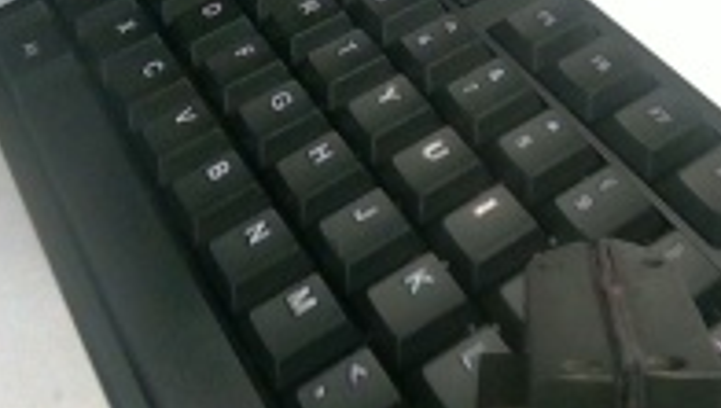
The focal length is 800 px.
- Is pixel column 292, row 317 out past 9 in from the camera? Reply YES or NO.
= NO.
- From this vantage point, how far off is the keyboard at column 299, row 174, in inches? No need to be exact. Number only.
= 6
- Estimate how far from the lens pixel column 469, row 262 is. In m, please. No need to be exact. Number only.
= 0.14
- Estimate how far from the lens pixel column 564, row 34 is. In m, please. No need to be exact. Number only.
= 0.17
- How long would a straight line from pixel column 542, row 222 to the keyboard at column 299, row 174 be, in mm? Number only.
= 49
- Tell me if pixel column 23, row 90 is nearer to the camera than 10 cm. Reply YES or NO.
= NO.
